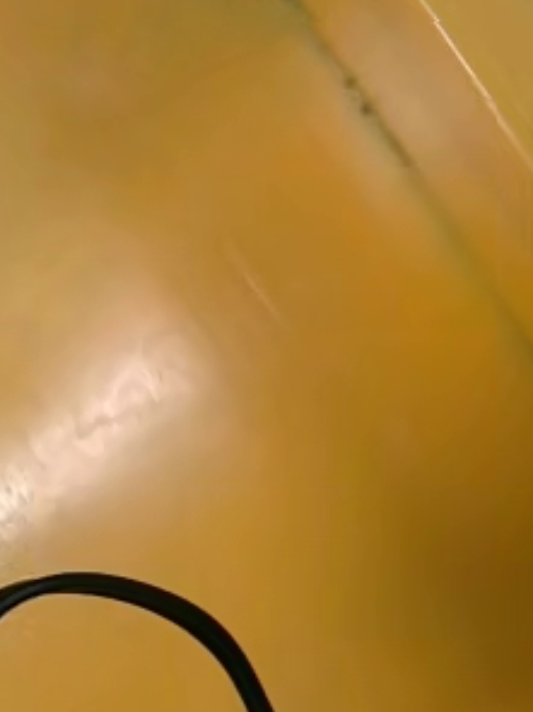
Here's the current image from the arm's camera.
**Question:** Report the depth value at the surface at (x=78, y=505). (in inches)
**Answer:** It's roughly 8.8in from the lens.

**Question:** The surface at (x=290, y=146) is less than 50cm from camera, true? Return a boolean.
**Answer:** True

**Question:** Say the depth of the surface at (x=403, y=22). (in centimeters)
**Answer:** Maybe 15.9cm.

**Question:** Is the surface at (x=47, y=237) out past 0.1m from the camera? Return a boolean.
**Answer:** True

